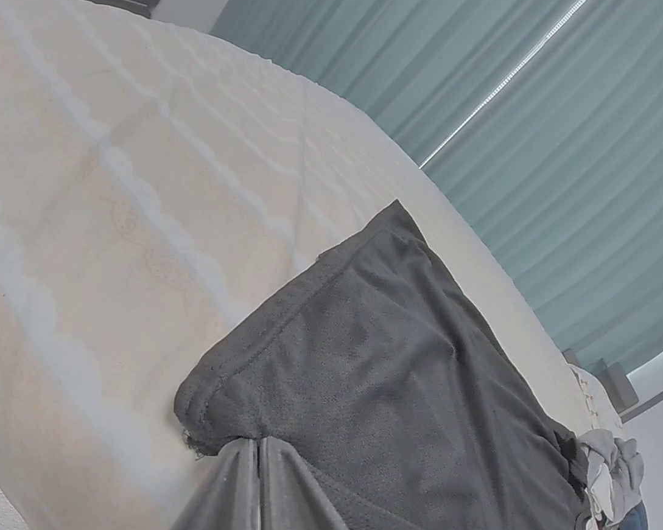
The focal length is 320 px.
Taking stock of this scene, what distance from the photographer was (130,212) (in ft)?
0.427

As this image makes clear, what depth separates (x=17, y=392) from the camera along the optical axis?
65 millimetres

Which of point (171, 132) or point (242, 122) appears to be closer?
point (171, 132)

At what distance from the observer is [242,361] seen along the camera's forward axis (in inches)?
4.42

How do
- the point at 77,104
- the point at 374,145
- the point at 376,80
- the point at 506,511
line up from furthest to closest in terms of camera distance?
the point at 376,80
the point at 374,145
the point at 506,511
the point at 77,104

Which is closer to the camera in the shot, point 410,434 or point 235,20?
point 410,434

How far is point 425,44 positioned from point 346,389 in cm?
182.7

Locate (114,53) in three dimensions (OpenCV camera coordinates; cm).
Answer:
(-18.5, -20.0, 21.1)

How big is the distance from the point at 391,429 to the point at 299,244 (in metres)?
0.129

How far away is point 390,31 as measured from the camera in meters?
1.475

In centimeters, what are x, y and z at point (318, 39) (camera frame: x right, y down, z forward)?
(-2.0, -129.2, 160.6)

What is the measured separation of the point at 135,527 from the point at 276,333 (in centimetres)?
9.5

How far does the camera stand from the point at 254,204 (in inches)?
8.23

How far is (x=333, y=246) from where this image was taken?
0.823 feet

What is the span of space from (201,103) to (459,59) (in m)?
1.641

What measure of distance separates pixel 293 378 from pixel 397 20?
6.257 feet

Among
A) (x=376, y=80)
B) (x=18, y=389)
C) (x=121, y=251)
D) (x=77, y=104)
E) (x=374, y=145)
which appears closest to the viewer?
(x=18, y=389)

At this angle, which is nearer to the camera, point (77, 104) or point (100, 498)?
point (100, 498)

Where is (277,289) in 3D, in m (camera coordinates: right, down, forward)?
(-0.029, 0.014, 0.170)

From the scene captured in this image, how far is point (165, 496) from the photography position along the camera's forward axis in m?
0.077

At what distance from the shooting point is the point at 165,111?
0.208 m

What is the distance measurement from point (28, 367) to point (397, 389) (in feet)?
0.571

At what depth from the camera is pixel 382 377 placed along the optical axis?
6.52 inches
